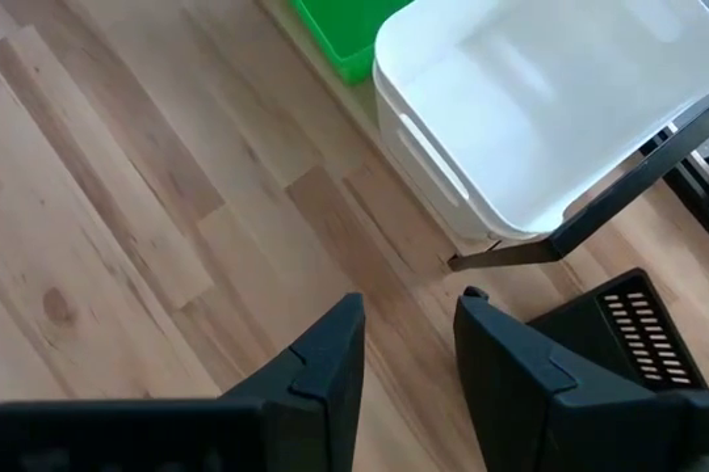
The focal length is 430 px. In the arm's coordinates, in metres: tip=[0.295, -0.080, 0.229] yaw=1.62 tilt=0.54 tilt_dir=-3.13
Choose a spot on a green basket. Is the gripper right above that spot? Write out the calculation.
Green basket: at (342, 21)
Going straight down, the gripper lands at: (380, 312)
Gap right in the picture ~ -0.035 m
Gap up in the picture ~ 0.252 m
Picture right, in the arm's axes = (cos(yaw), sin(yaw)) = (cos(1.62), sin(1.62)) = (-0.049, 0.999)
Picture up, in the arm's axes = (-sin(yaw), cos(yaw)) = (-0.999, -0.049)
Move = gap right * picture right + gap up * picture up = -0.035 * (-0.049, 0.999) + 0.252 * (-0.999, -0.049) = (-0.250, -0.047) m
Target = tip + move = (0.295, -0.080) + (-0.250, -0.047) = (0.045, -0.127) m
Distance to move = sqrt((-0.250)**2 + (-0.047)**2) = 0.254 m
Lined up (within 0.02 m)? 0.254 >= 0.02, so no
